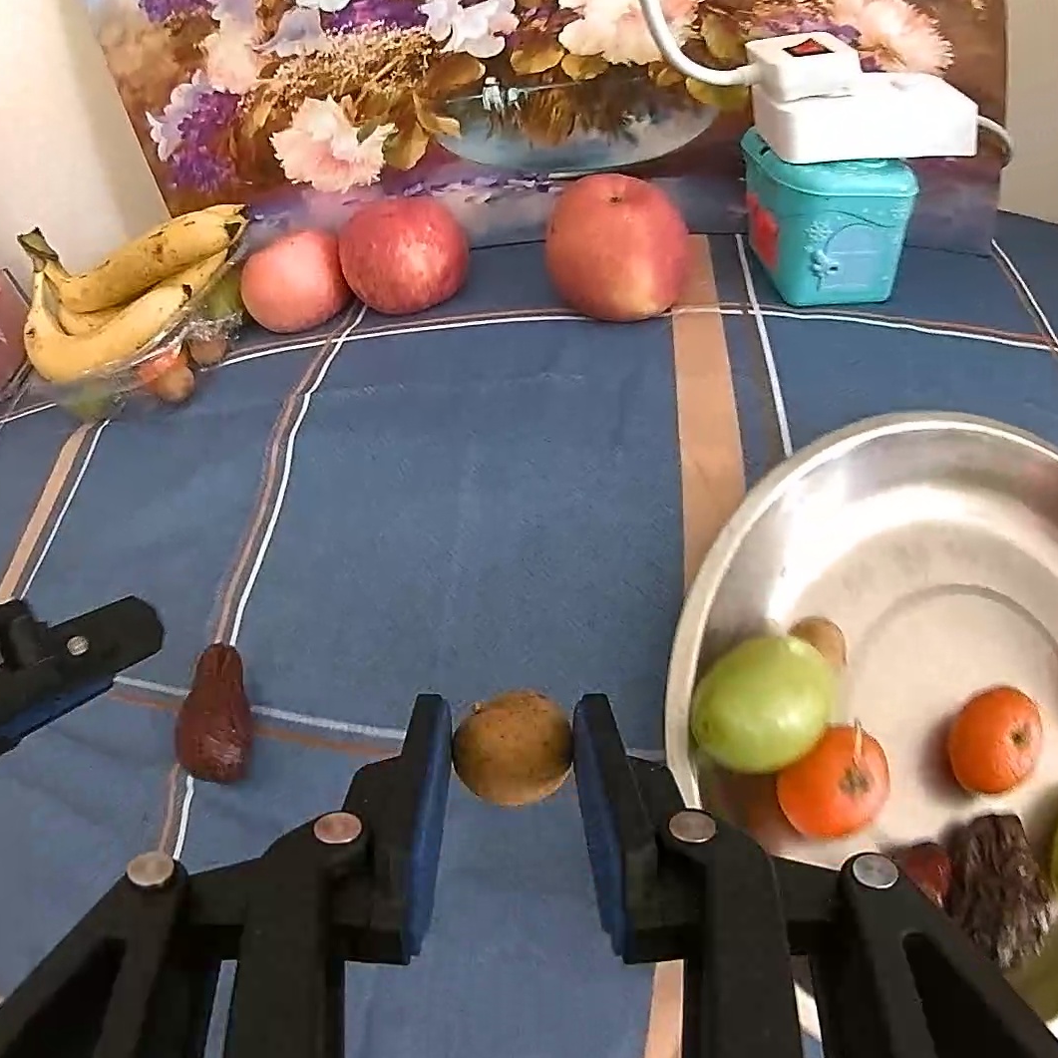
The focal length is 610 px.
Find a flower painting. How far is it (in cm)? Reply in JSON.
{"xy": [316, 43], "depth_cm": 26.3}
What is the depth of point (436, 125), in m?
0.306
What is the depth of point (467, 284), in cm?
34.9
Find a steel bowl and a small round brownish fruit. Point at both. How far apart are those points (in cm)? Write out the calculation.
Steel bowl: at (969, 560), depth ~ 19.3 cm
Small round brownish fruit: at (516, 741), depth ~ 11.7 cm
Difference across the image ~ 18.6 cm
Depth difference = 19.3 - 11.7 = 7.6 cm
Straight-line distance = sqrt(difference across the image**2 + depth difference**2) = sqrt(18.6**2 + 7.6**2) = 20.1 cm
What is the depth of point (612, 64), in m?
0.259
